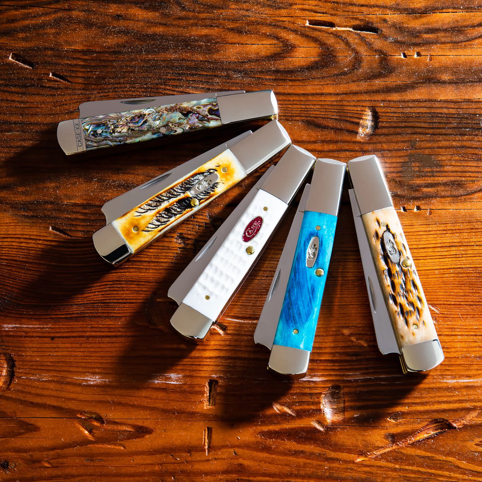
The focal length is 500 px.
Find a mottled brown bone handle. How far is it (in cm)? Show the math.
Position in the image: (398, 277)
Edge pixels: (378, 210), (418, 342)
Apparent size = sqrt((418 - 378)^2 + (342 - 210)^2) = 138 px
Actual size: about 6.1 cm
Depth = focal length * actual size / apparent size = 500 * 6.1 / 138 = 22.1 cm
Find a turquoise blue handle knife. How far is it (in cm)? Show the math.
Position in the image: (302, 274)
Edge pixels: (277, 373), (329, 159)
Apparent size = sqrt((329 - 277)^2 + (373 - 159)^2) = 220 px
Actual size: about 10.0 cm
Depth = focal length * actual size / apparent size = 500 * 10.0 / 220 = 22.7 cm
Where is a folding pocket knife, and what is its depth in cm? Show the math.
Position in the image: (159, 117)
Edge pixels: (57, 132), (274, 100)
Apparent size = sqrt((274 - 57)^2 + (132 - 100)^2) = 219 px
Actual size: about 10.4 cm
Depth = focal length * actual size / apparent size = 500 * 10.4 / 219 = 23.7 cm
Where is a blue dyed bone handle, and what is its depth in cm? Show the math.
Position in the image: (306, 283)
Edge pixels: (291, 347), (321, 213)
Apparent size = sqrt((321 - 291)^2 + (347 - 213)^2) = 137 px
Actual size: about 6.1 cm
Depth = focal length * actual size / apparent size = 500 * 6.1 / 137 = 22.3 cm
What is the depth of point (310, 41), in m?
0.249
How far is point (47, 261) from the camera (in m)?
0.237
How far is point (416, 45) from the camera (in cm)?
24.9
